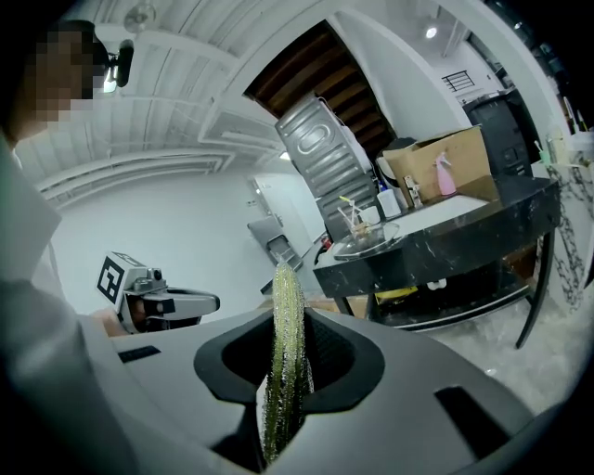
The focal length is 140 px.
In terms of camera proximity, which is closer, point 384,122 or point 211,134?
point 211,134

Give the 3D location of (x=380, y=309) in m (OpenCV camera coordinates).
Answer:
(0.527, 0.443, 0.731)

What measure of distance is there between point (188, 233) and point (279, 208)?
190.4 cm

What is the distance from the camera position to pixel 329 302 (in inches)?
48.01

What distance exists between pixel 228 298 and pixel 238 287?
210mm

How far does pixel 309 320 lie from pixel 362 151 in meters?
1.244

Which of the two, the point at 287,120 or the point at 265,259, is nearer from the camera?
the point at 287,120

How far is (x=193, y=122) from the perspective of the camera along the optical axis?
1274 mm

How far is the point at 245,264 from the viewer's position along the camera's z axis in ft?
6.831

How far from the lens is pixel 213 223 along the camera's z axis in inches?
75.40

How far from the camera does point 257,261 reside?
2.259 meters

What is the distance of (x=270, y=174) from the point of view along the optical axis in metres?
3.243

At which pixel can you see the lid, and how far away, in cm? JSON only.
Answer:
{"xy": [367, 242], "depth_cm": 52.0}

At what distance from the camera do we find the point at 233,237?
2.093 metres

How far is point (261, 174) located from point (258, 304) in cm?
267.9

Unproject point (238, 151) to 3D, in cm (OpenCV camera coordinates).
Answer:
(-104.5, -161.9, 229.1)

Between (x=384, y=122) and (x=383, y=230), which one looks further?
(x=384, y=122)

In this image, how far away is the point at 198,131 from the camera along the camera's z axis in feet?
4.647
